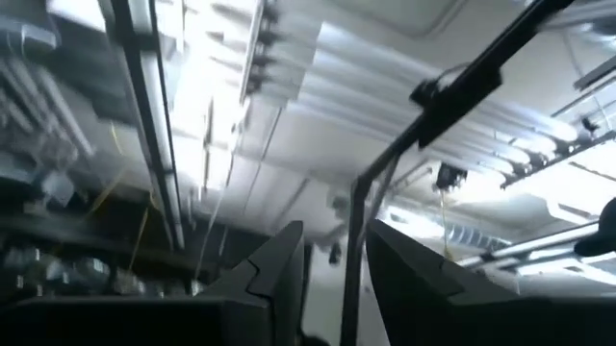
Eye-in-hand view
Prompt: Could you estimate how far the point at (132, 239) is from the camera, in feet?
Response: 11.9

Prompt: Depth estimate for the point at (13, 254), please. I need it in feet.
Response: 10.7

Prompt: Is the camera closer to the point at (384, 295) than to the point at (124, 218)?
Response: yes

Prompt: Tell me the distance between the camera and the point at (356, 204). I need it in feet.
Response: 3.4

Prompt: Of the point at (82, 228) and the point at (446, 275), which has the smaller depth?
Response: point at (446, 275)

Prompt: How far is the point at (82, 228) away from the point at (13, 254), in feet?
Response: 2.1

